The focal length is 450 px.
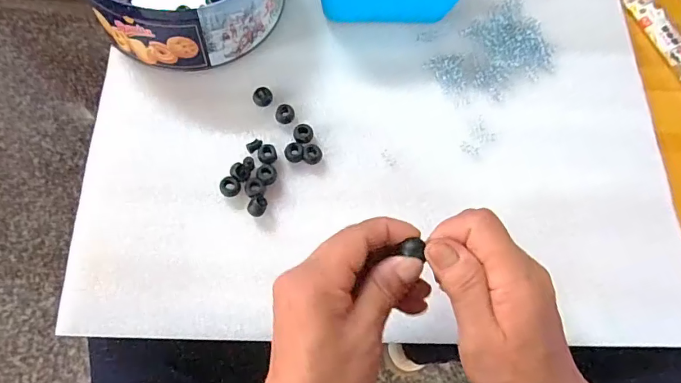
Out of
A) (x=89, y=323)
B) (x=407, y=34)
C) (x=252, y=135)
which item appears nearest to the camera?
(x=89, y=323)

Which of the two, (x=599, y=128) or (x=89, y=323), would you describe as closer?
(x=89, y=323)

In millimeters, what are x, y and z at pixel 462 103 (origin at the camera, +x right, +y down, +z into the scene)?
(114, -83, 436)

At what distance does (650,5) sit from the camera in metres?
0.49

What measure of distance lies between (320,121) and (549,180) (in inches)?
8.48

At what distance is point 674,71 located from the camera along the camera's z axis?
48.0 cm

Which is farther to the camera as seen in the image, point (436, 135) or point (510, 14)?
point (510, 14)

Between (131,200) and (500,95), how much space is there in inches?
13.86

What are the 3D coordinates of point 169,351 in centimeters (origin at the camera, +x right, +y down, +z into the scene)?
(-17.1, 16.0, 43.4)

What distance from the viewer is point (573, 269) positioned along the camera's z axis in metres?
0.40

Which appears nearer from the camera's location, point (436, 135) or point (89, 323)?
point (89, 323)

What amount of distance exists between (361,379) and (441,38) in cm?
34.8

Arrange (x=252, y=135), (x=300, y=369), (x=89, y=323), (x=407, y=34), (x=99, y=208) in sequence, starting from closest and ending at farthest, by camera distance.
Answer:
(x=300, y=369) < (x=89, y=323) < (x=99, y=208) < (x=252, y=135) < (x=407, y=34)

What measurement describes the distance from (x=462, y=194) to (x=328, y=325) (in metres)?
0.22

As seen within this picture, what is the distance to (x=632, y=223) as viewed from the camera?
421mm

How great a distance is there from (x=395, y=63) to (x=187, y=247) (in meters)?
0.26

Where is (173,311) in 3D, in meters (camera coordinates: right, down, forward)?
(-0.134, 0.097, 0.350)

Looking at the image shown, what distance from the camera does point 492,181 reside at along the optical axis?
16.40 inches

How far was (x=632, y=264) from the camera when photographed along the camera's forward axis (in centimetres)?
40.9

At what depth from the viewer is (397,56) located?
0.45 m

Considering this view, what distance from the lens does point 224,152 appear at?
1.317 feet

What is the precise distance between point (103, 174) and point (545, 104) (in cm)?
41.2

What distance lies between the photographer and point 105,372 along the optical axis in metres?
0.41
